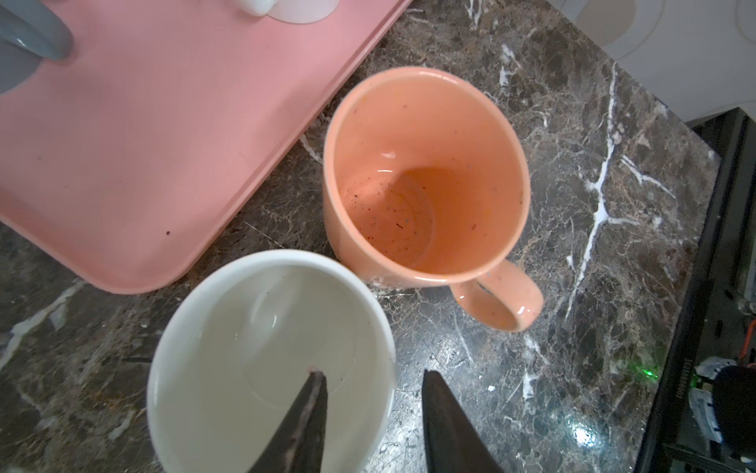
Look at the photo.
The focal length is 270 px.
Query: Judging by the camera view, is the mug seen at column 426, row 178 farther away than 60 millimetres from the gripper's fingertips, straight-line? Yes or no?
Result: yes
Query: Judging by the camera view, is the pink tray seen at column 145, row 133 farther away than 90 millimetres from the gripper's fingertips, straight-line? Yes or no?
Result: yes
